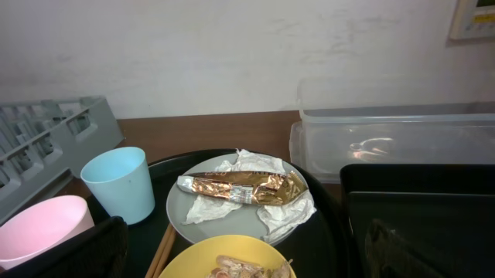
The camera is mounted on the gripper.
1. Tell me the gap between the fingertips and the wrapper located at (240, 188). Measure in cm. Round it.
23cm.
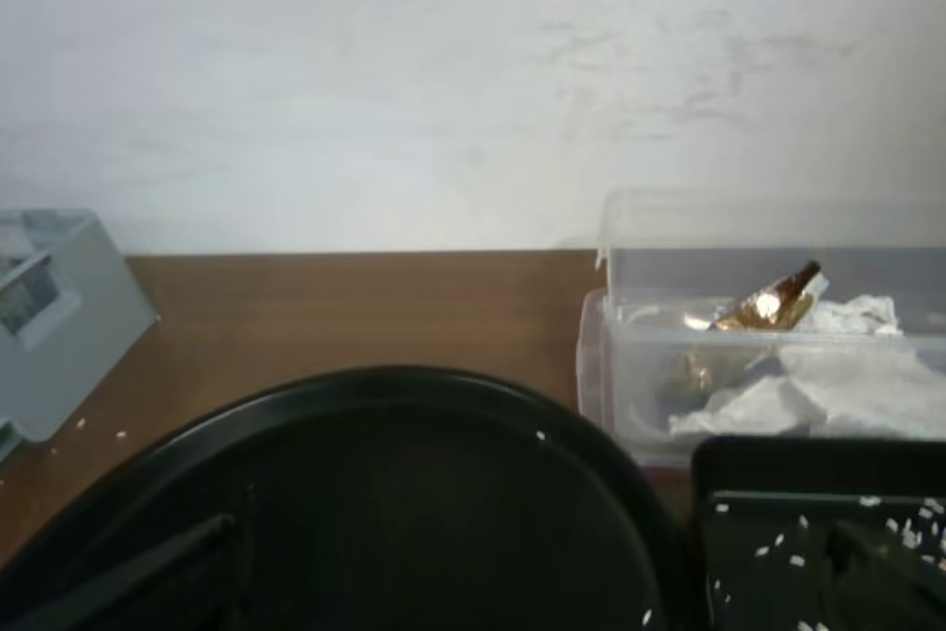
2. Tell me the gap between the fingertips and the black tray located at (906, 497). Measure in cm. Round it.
34cm.
